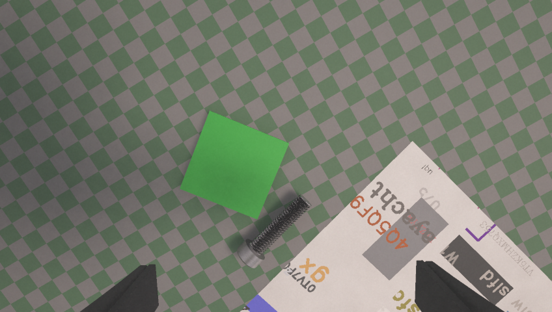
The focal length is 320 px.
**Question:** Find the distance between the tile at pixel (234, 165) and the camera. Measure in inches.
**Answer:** 7.3 inches from the camera.

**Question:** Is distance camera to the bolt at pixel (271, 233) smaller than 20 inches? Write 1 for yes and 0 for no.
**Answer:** 1

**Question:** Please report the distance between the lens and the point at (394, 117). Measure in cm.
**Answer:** That's 18.5 centimetres.

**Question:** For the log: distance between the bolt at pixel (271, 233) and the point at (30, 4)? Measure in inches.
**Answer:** ~7.3 inches

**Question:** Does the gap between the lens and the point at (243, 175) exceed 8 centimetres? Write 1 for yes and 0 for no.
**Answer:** 1

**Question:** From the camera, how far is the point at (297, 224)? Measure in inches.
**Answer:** 7.6 inches, roughly.

